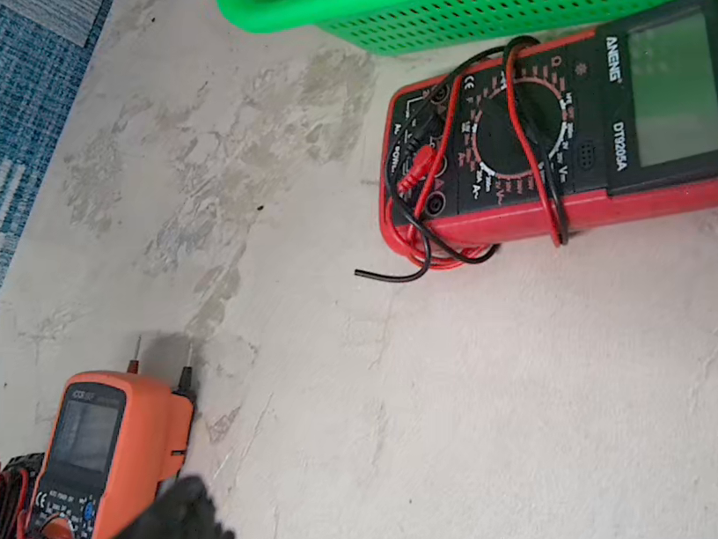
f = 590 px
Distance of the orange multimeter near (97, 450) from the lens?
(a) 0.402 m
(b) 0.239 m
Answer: a
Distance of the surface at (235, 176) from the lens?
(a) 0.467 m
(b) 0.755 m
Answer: a
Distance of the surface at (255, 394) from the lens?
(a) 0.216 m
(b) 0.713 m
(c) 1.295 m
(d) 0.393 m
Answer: d
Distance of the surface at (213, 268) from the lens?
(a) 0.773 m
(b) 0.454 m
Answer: b
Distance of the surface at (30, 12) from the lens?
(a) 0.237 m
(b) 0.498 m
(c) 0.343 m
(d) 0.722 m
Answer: d
